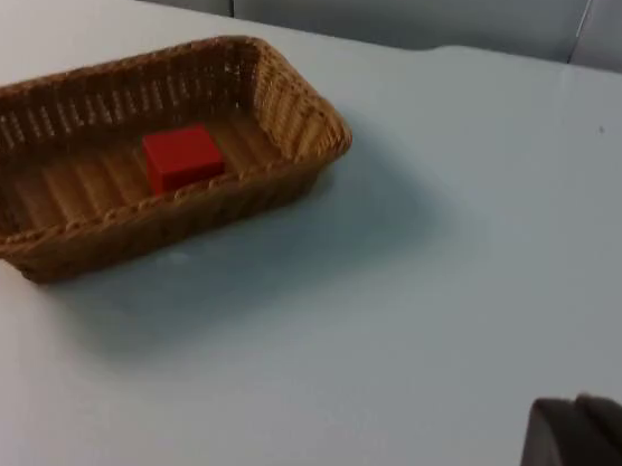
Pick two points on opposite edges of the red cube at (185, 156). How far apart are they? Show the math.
True span ≈ 6.0 cm
Edge pixels: (146, 166), (218, 149)
Apparent span = √((218 - 146)² + (166 - 149)²) = 74 px
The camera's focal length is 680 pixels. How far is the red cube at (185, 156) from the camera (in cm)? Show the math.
Distance = focal length × true span / apparent span = 680 × 6.0 / 74 = 55.1 cm
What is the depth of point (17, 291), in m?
0.494
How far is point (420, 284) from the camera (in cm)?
51.8
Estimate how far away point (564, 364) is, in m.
0.474
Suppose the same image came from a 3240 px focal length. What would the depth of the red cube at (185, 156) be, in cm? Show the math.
Distance = focal length × true span / apparent span = 3240 × 6.0 / 74 = 262.7 cm
